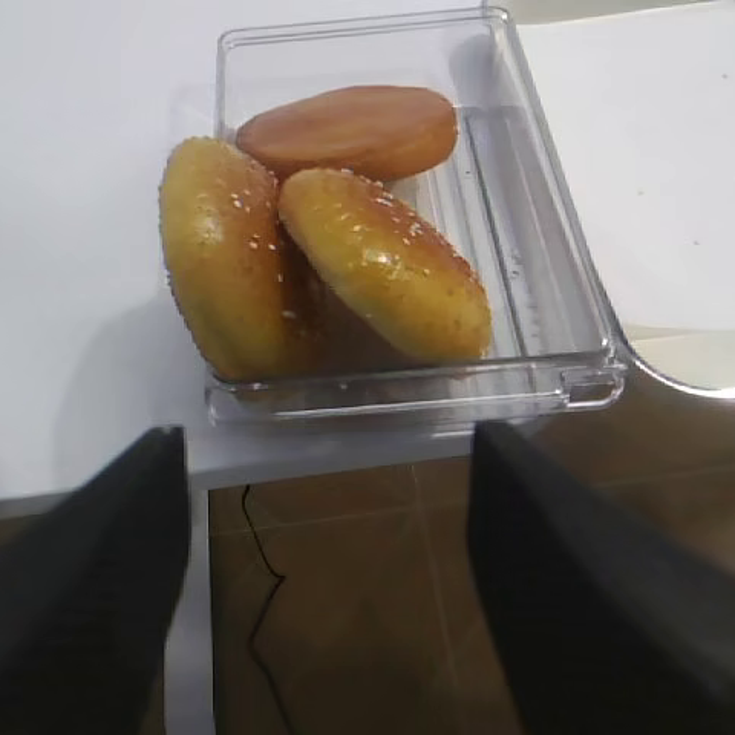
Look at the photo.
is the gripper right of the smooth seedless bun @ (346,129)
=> no
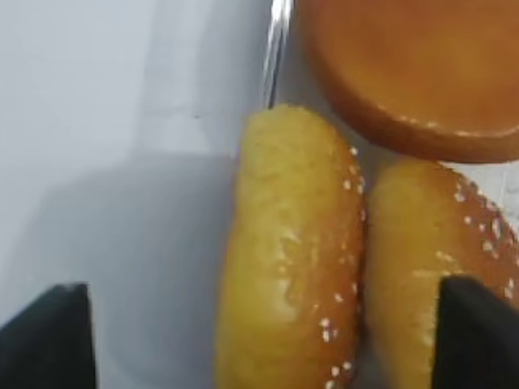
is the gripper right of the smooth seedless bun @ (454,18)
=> no
